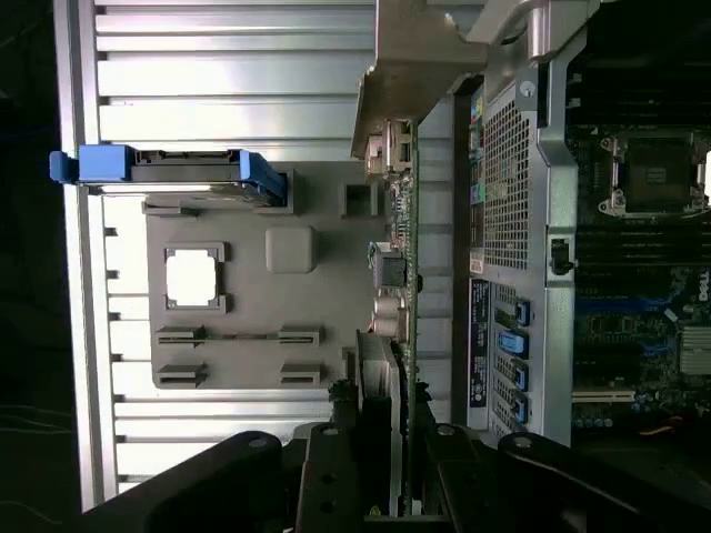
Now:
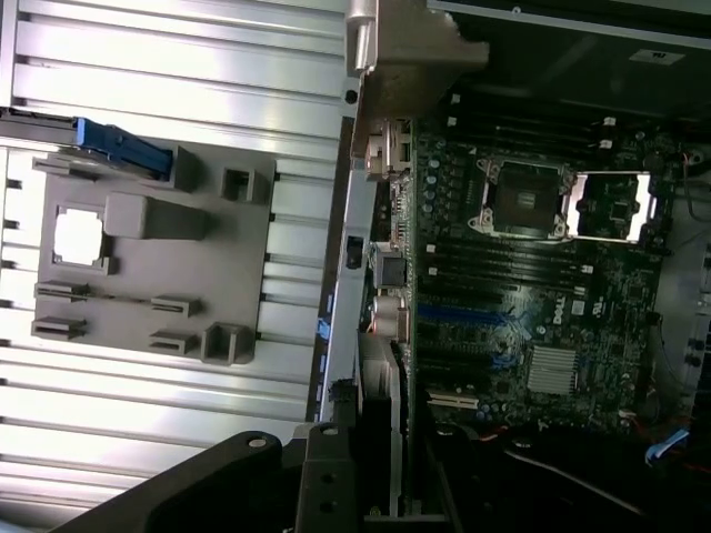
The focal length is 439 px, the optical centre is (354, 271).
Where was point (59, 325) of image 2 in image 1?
[185, 374]
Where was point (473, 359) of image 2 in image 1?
[620, 349]
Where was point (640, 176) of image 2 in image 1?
out of view
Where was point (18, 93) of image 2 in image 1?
[105, 137]
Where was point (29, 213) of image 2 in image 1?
[129, 260]
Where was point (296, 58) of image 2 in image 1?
hidden
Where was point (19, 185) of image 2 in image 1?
[115, 233]
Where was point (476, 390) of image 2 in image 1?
[626, 381]
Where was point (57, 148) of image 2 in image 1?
[209, 186]
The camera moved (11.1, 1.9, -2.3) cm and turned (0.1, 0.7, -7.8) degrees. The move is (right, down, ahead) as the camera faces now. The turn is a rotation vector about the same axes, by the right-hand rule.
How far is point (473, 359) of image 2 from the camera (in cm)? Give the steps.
Match in image 1: (620, 349)
Lens distortion: small
With the camera's turn undone = (620, 349) rotated by (-0.1, -0.7, 7.8) degrees = (600, 384)
Parallax in x = 600 − 473 = 127 px
Pixels from centre = 600 − 354 = 246 px
Depth = (focal length × move right − pixels from centre × move ahead) / parallax = (439 × 11.1 − 246 × (-2.3)) / 127 = (4872.9 − (-565.8)) / 127 = 5438.7 / 127 = 42.8 cm
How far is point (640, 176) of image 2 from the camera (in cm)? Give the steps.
Match in image 1: out of view, so can't triangulate
Depth ≈ 36.6 cm
